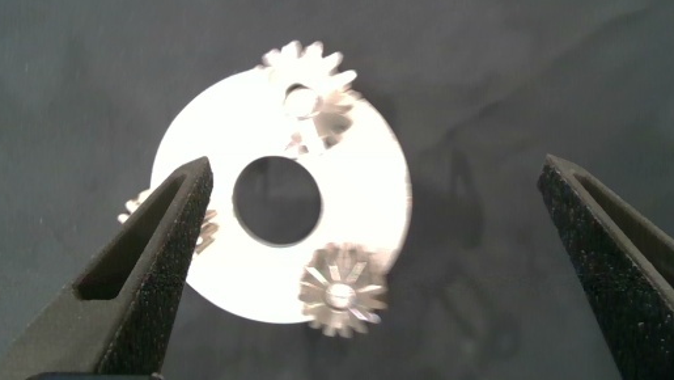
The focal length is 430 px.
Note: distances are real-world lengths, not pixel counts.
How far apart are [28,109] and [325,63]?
17.8 cm

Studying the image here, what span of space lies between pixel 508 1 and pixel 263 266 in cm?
18.9

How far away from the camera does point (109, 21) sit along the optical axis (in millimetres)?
228

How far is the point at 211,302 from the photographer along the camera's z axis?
0.249 metres

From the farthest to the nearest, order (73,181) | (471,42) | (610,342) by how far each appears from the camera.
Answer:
(73,181)
(471,42)
(610,342)

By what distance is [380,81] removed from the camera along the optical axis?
0.736 feet

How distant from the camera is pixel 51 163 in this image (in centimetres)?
24.2

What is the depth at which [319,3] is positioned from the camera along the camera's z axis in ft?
0.721

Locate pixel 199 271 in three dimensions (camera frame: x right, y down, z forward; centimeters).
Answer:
(-7.7, 4.6, 23.9)

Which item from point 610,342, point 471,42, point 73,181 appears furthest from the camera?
point 73,181

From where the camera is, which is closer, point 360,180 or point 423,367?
point 360,180

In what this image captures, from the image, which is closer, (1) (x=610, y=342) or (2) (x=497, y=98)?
(1) (x=610, y=342)

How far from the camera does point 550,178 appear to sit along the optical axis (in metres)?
0.122

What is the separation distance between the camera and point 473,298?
24.1cm

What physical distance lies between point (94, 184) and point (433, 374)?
22.5 centimetres

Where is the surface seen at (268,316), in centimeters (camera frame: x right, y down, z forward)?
(-3.9, 7.2, 24.2)

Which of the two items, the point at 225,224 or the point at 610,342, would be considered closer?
the point at 610,342

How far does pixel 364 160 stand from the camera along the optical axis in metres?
0.224

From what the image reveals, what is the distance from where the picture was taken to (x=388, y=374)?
0.251m

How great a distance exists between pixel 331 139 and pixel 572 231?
0.369 ft

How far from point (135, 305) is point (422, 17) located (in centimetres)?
19.6

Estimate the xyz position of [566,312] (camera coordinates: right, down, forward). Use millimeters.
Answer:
(130, 69, 239)

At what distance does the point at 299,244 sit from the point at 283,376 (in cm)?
8.6
